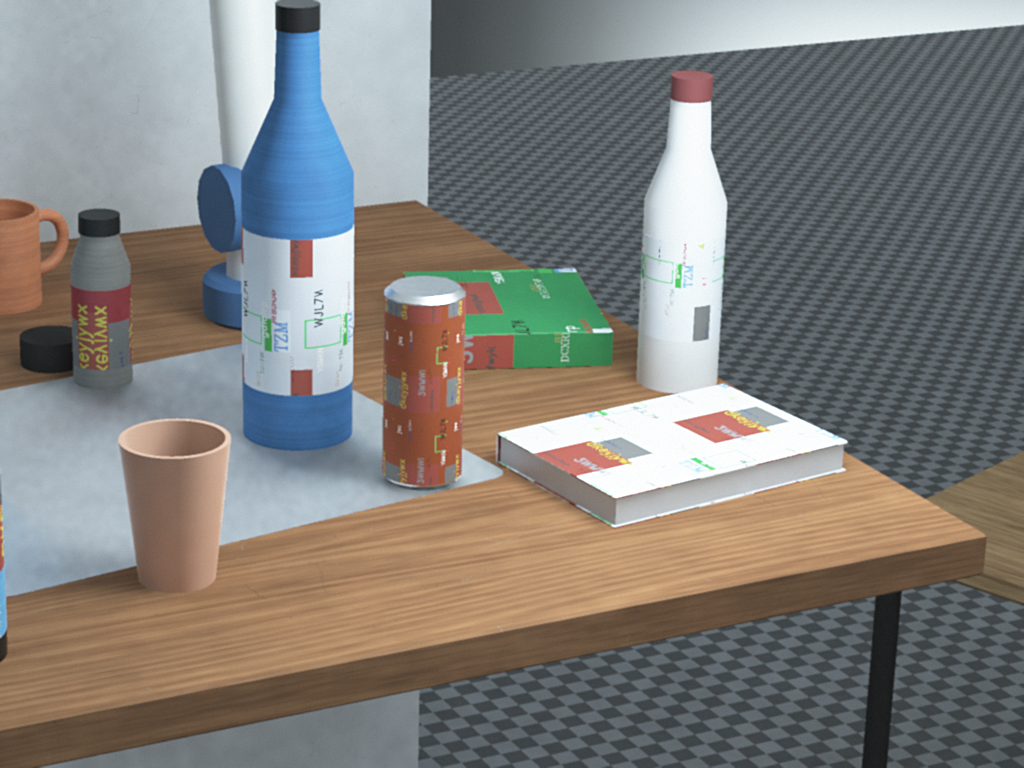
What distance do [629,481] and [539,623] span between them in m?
0.18

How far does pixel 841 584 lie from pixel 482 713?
5.890ft

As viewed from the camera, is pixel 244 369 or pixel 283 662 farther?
pixel 244 369

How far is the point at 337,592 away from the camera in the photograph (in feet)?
5.14

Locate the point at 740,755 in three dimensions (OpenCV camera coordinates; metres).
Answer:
(0.289, 0.469, 3.298)

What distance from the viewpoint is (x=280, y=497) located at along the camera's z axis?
170.3cm

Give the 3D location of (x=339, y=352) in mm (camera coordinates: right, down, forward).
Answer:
(-117, -21, 1774)

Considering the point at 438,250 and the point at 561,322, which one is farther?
the point at 438,250

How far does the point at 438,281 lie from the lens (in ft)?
5.60

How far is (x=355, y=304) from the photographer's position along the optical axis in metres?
2.09

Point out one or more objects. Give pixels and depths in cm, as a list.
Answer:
- mug [25, 253]: 203.7 cm
- cap [47, 349]: 191.0 cm

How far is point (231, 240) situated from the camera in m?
1.99

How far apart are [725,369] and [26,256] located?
9.048 ft

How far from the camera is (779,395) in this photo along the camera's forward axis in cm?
456.6

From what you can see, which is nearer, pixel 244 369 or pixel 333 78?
pixel 244 369

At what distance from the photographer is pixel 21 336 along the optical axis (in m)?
1.93

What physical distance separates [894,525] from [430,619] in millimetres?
336

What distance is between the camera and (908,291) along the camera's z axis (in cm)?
515.7
